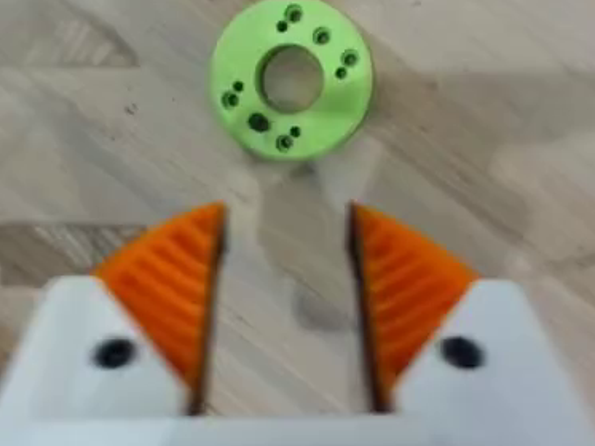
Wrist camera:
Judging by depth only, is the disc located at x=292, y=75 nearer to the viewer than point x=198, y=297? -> No
